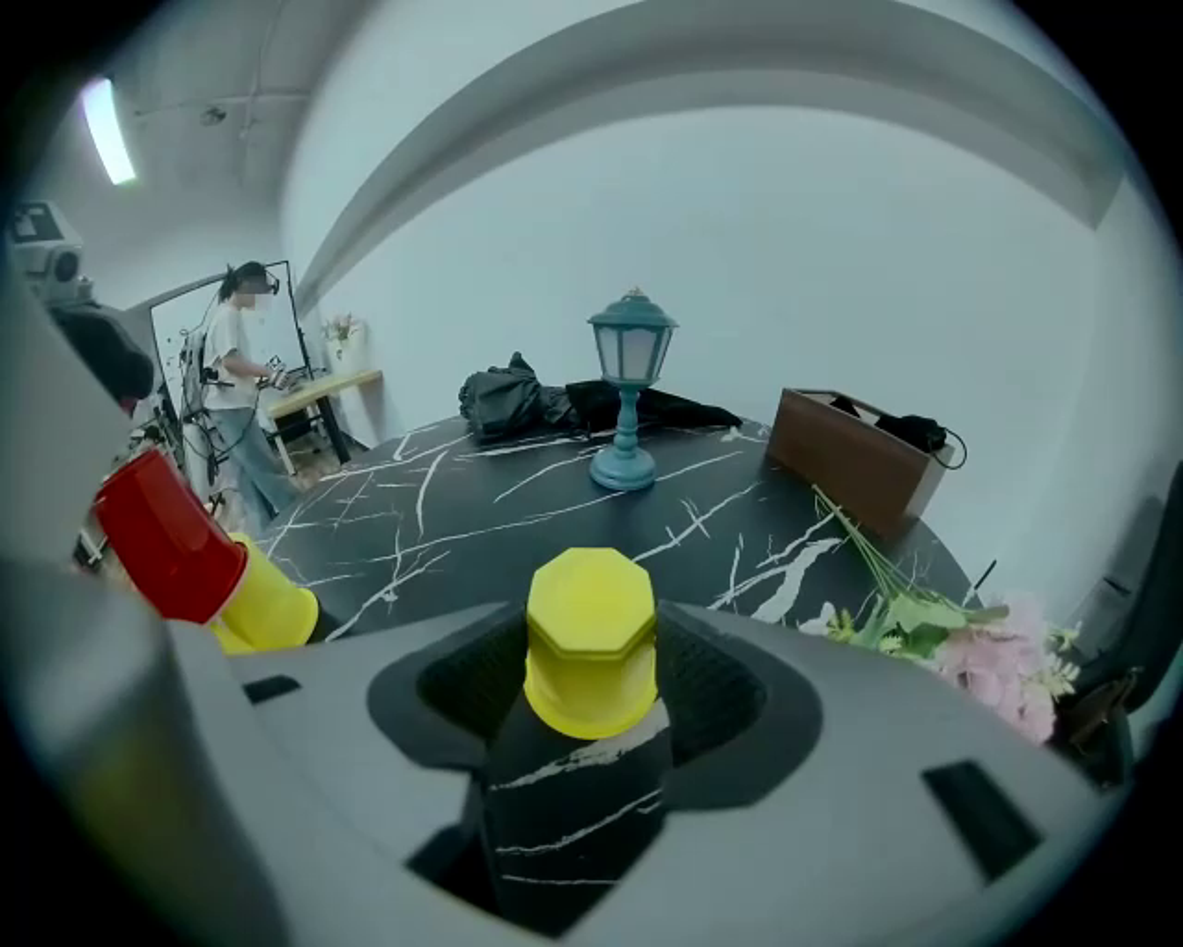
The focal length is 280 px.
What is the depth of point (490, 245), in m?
0.618
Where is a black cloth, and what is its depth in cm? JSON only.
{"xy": [503, 402], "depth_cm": 39.9}
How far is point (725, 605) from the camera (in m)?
0.169
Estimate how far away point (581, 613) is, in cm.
10.2
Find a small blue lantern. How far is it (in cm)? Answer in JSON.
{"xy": [634, 330], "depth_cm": 21.2}
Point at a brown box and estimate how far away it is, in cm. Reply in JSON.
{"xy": [810, 435], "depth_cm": 28.5}
